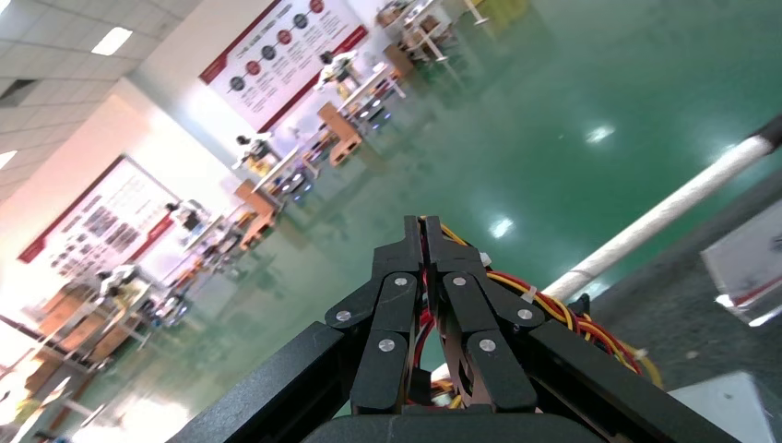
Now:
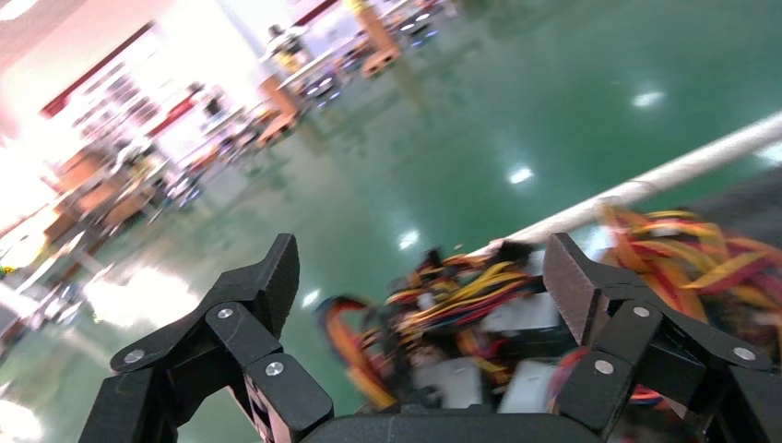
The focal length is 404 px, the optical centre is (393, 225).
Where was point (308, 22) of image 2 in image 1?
[270, 128]
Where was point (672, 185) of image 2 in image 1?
[614, 261]
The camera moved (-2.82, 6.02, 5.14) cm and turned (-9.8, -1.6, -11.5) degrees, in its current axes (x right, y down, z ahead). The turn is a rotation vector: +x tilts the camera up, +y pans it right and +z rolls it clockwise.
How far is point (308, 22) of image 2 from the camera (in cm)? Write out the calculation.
Match in image 1: (270, 128)
Lens distortion: small
Without the rotation = (270, 128) rotated by (9.8, 1.6, 11.5) degrees = (305, 29)
Parallax in y = 29 - 22 = 7 px, too small to triangulate
Depth ≈ 576.9 cm
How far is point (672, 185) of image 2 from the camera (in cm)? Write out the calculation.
Match in image 1: (614, 261)
Lens distortion: small
Without the rotation = (614, 261) rotated by (9.8, 1.6, 11.5) degrees = (622, 237)
Parallax in y = 237 - 185 = 52 px
Pixels from centre = 237 - 225 = 12 px
Depth = (focal length * move down - pixels from centre * move ahead) / parallax = (404 * 6.02 - 12 * 5.14) / 52 = (2432.08 - 61.68) / 52 = 2370.4 / 52 = 45.6 cm
